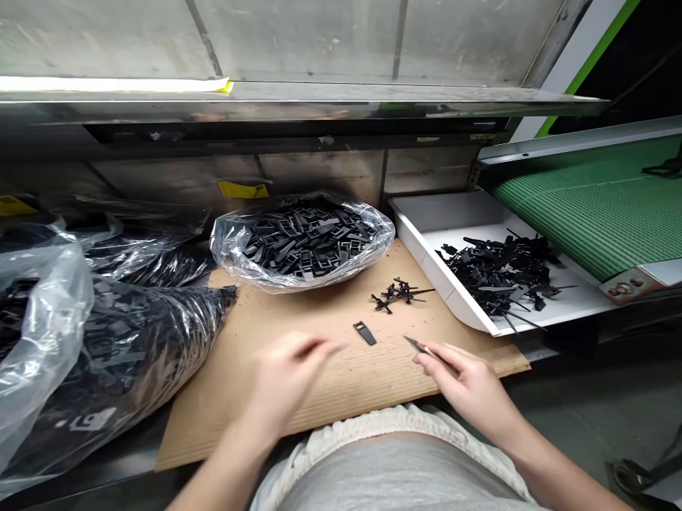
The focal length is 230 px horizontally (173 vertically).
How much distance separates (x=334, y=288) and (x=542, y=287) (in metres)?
0.440

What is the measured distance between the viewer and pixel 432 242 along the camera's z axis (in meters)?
0.588

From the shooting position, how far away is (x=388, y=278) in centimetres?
51.6

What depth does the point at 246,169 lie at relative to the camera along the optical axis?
1.543ft

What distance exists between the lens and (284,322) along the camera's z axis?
44.7 centimetres

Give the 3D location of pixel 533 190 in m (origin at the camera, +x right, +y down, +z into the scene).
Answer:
(0.386, -0.174, 0.407)

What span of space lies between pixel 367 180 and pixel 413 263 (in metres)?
0.306

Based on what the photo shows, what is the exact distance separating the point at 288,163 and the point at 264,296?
14.47 inches

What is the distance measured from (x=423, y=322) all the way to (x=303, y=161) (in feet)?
1.622

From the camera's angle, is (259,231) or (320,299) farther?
(320,299)

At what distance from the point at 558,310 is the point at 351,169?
554mm

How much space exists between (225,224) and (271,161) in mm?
195

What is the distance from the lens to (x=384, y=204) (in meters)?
0.597

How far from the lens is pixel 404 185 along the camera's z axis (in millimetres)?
569

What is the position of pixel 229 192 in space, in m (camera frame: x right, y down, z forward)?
(-0.223, -0.172, 0.492)

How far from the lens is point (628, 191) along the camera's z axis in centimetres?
35.0

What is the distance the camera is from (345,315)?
44.5 cm

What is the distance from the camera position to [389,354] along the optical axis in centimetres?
37.9

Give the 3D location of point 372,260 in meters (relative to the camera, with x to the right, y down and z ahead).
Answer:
(0.062, 0.014, 0.422)
